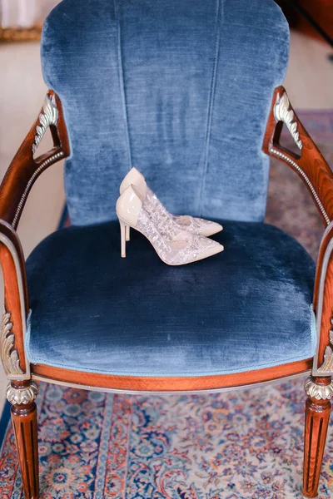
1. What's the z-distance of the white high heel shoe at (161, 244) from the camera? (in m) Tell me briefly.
About 1.83 m from the camera.
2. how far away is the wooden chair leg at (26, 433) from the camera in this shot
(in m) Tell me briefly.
Estimated at 1.74 m.
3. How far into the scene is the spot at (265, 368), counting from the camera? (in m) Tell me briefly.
Its depth is about 1.69 m.
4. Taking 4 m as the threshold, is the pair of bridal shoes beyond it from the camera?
No.
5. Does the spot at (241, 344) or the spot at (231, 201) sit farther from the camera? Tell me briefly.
The spot at (231, 201) sits farther back.
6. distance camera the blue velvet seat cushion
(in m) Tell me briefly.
Roughly 1.69 m from the viewpoint.
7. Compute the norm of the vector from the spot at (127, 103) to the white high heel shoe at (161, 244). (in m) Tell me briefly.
Straight line: 0.32 m.
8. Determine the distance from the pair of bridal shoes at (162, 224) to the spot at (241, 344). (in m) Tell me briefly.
Close to 0.36 m.
